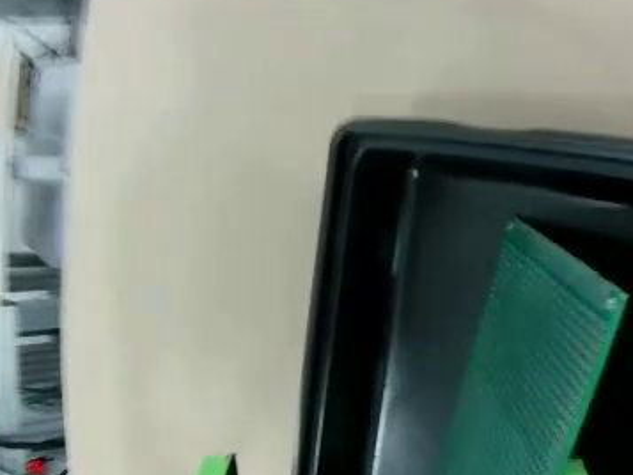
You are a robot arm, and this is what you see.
The board located at (525, 412) — depth in centimetres?
Answer:
From where the picture was taken, the board located at (525, 412) is about 15.1 cm away.
Could you estimate how far the point at (426, 420) is from the camera in centimetres?
Answer:
The distance between the lens and the point at (426, 420) is 22.0 cm.
Is the point at (149, 218) farther from the camera than the point at (273, 158), or is it the other way around?
Answer:
Between the point at (149, 218) and the point at (273, 158), the object deeper in the scene is the point at (149, 218).
What's the distance between the point at (440, 270) and the board located at (525, 412) in centimetres?
Answer:
The straight-line distance between the point at (440, 270) and the board located at (525, 412) is 7.4 cm.
Quick check: how far is the point at (350, 210) from the point at (426, 420) in centimetres?
Answer:
The straight-line distance between the point at (350, 210) and the point at (426, 420) is 8.1 cm.
Distance between the point at (149, 218) and the point at (628, 225) please
I need it in centimetres.
Answer:
The distance of the point at (149, 218) from the point at (628, 225) is about 28.8 cm.
How much is the distance from the point at (566, 438) to the point at (273, 158) in centimetres?
Answer:
The direct distance between the point at (566, 438) and the point at (273, 158) works out to 19.6 cm.
